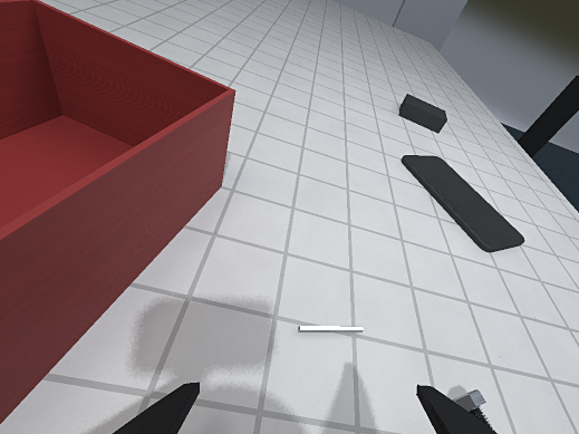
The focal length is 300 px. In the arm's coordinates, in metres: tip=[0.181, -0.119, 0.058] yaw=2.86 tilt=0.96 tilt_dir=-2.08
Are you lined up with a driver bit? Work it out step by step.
Driver bit: pixel (328, 329)
Spot straight below the gripper: (272, 424)
Gap right in the image ≈ 0.031 m
Gap up in the image ≈ 0.053 m
Image right, in the arm's axes = (cos(yaw), sin(yaw)) = (cos(2.86), sin(2.86)) = (-0.961, 0.278)
Image up, in the arm's axes = (-sin(yaw), cos(yaw)) = (-0.278, -0.961)
Move = gap right × image right + gap up × image up = 0.031 × (-0.961, 0.278) + 0.053 × (-0.278, -0.961) = (-0.045, -0.042) m
Goal = tip + move = (0.181, -0.119) + (-0.045, -0.042) = (0.136, -0.161) m
Length of the move = √((-0.045)² + (-0.042)²) = 0.062 m
Lined up (within 0.02 m)? 0.062 ≥ 0.02, so no
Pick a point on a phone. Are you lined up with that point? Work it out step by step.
Phone: pixel (463, 203)
Spot straight below the gripper: (272, 424)
Gap right in the image ≈ 0.203 m
Gap up in the image ≈ 0.236 m
Image right, in the arm's axes = (cos(yaw), sin(yaw)) = (cos(2.86), sin(2.86)) = (-0.961, 0.278)
Image up, in the arm's axes = (-sin(yaw), cos(yaw)) = (-0.278, -0.961)
Move = gap right × image right + gap up × image up = 0.203 × (-0.961, 0.278) + 0.236 × (-0.278, -0.961) = (-0.261, -0.170) m
Goal = tip + move = (0.181, -0.119) + (-0.261, -0.170) = (-0.080, -0.289) m
Length of the move = √((-0.261)² + (-0.170)²) = 0.311 m
Lined up (within 0.02 m)? 0.311 ≥ 0.02, so no
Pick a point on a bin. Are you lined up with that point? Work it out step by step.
Bin: pixel (34, 144)
Spot straight below the gripper: (272, 424)
Gap right in the image ≈ -0.189 m
Gap up in the image ≈ 0.157 m
Image right, in the arm's axes = (cos(yaw), sin(yaw)) = (cos(2.86), sin(2.86)) = (-0.961, 0.278)
Image up, in the arm's axes = (-sin(yaw), cos(yaw)) = (-0.278, -0.961)
Move = gap right × image right + gap up × image up = -0.189 × (-0.961, 0.278) + 0.157 × (-0.278, -0.961) = (0.138, -0.203) m
Goal = tip + move = (0.181, -0.119) + (0.138, -0.203) = (0.319, -0.322) m
Length of the move = √(0.138² + (-0.203)²) = 0.245 m
Lined up (within 0.02 m)? 0.245 ≥ 0.02, so no
